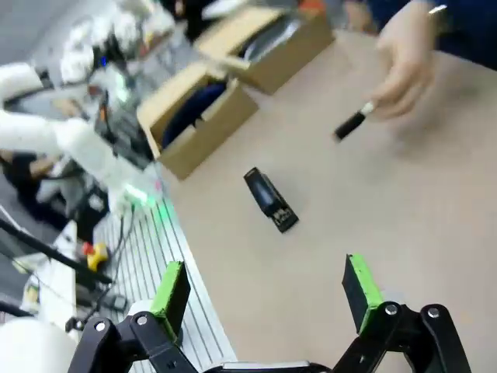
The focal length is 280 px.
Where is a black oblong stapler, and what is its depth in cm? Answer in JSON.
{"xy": [273, 205], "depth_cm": 37.2}
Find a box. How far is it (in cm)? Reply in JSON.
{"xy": [223, 40], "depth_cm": 75.5}
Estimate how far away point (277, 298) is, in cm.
34.9
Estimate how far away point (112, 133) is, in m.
2.359
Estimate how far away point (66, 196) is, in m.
2.492
